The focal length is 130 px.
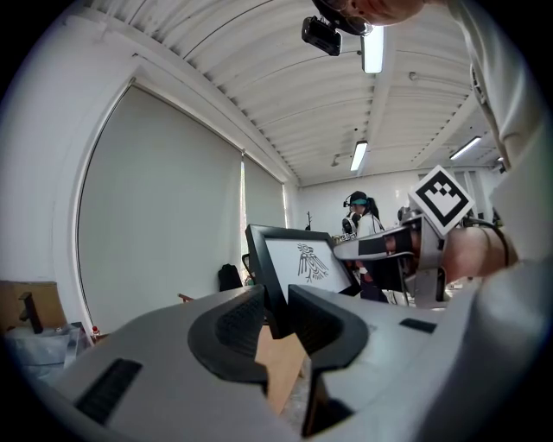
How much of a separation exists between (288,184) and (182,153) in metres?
2.980

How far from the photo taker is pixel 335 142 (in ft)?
8.086

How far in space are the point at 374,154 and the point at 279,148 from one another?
2.472 m

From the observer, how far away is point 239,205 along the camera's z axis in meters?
1.921

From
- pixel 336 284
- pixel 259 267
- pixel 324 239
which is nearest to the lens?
pixel 259 267

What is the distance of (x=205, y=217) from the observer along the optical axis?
133.0 cm

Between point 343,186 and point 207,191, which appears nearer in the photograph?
point 207,191

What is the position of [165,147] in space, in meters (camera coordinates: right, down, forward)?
(-1.044, -0.695, 0.905)

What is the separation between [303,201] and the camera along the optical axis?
437.4 centimetres

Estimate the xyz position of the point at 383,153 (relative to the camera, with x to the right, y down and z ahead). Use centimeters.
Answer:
(273.3, -174.8, 258.0)

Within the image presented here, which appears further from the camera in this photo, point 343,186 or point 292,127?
point 343,186

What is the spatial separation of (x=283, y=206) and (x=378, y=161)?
3078 millimetres

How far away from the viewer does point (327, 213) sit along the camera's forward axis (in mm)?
4040

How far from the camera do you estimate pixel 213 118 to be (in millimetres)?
1326

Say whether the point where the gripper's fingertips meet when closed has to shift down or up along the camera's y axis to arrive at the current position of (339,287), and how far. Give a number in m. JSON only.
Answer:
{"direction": "down", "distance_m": 0.029}

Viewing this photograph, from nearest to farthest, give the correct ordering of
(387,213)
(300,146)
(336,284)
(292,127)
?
1. (336,284)
2. (292,127)
3. (300,146)
4. (387,213)

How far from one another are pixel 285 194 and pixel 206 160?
2.550 m

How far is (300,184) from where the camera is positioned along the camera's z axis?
4.377 metres

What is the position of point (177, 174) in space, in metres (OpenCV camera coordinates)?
(-0.957, -0.447, 1.044)

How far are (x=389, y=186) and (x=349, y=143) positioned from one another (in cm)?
229.4

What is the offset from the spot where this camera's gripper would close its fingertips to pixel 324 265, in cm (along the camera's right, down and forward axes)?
(5.1, 0.2, 4.2)

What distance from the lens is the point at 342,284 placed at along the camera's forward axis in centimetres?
14.6

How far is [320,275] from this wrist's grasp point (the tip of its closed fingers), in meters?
0.054

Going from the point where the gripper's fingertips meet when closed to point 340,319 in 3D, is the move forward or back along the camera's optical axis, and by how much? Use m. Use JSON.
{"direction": "back", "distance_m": 0.055}

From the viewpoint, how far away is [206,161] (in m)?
1.390

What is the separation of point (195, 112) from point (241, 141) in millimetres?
838
